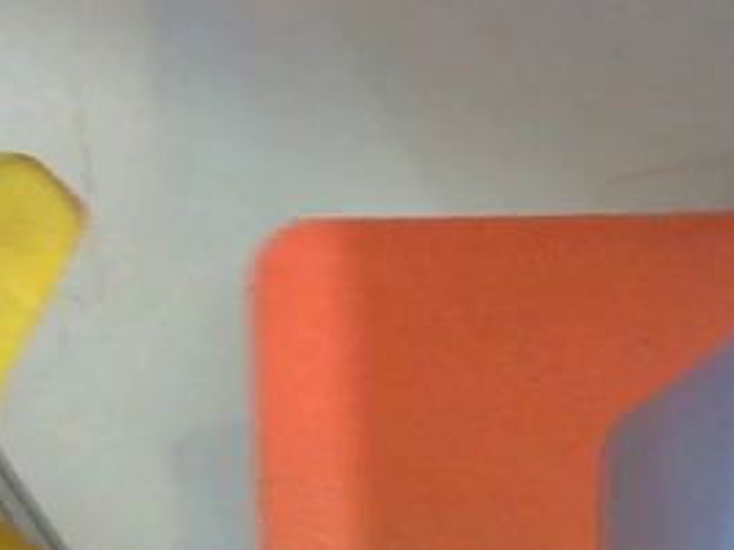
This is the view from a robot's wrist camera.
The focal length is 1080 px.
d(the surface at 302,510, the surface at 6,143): 0.389 meters.
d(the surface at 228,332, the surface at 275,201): 0.054 meters.
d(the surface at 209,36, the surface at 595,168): 0.142 meters.
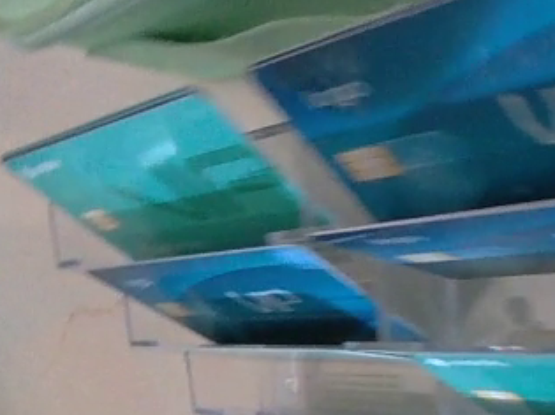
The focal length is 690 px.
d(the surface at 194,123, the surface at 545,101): 0.071 meters.
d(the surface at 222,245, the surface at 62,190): 0.046 meters.
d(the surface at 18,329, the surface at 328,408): 0.256 meters.
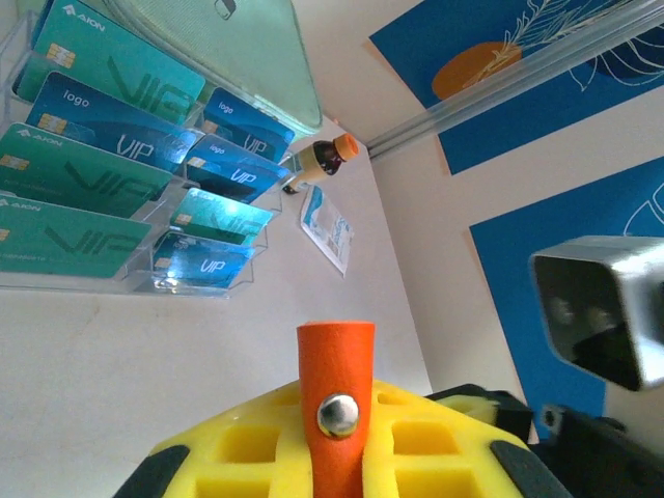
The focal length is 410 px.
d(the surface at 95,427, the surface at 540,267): 0.253 meters.
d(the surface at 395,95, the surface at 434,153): 0.149 meters.
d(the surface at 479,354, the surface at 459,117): 0.461 meters.
